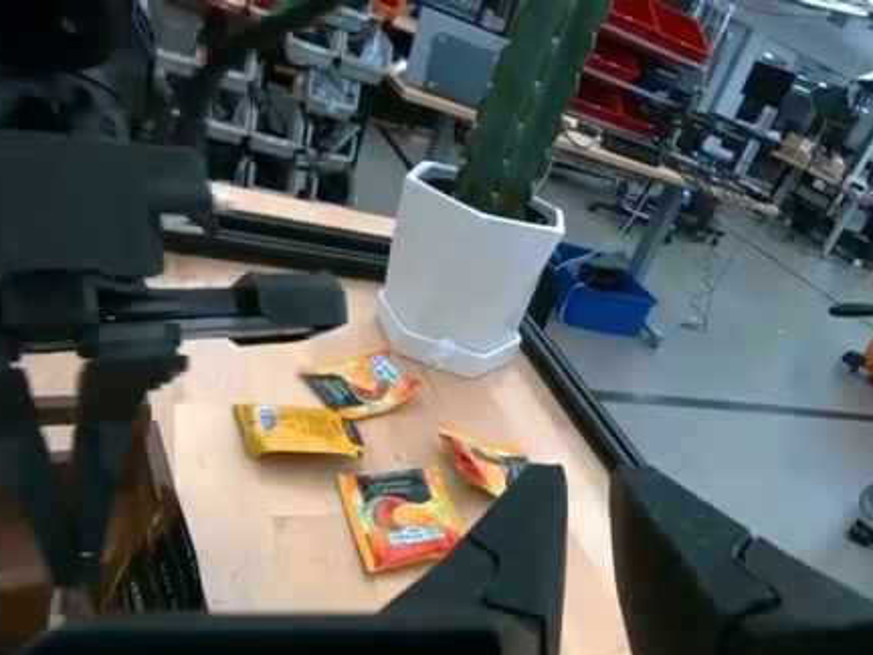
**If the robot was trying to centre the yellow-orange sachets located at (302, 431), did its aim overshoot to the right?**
Yes

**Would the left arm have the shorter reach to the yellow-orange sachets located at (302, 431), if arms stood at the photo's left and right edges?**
Yes

